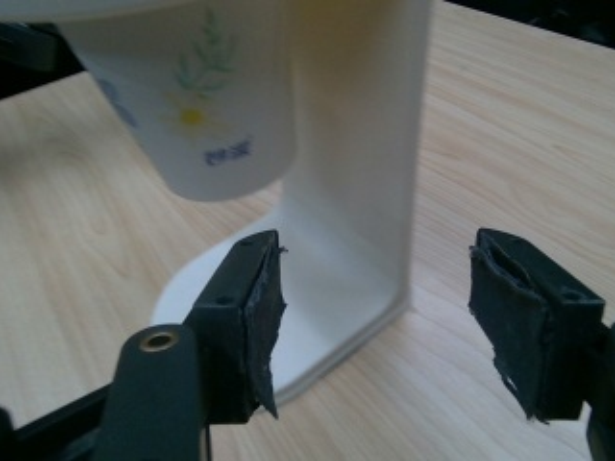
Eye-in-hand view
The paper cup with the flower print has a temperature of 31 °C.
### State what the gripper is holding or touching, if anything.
The gripper doesn't appear to be holding anything, as its jaws are open.

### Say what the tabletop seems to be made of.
It seems to be made of light wood or a wood-look laminate.

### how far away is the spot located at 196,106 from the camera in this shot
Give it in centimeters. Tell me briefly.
I'd estimate 11.9 cm.

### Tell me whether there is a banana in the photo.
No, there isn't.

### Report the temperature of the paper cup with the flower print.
31 °C

